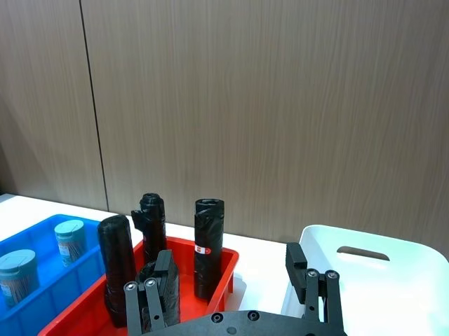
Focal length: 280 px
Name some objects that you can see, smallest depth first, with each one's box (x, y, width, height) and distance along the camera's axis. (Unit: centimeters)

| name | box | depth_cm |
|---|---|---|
| black plastic bag roll | [98, 215, 38, 113] | 35.5 |
| red plastic bin | [39, 237, 200, 99] | 36.6 |
| blue plastic bin | [0, 215, 105, 121] | 39.9 |
| black plastic bag roll | [194, 199, 30, 101] | 41.4 |
| white plastic bin | [282, 225, 167, 111] | 42.8 |
| black plastic bag roll | [131, 193, 35, 71] | 44.2 |

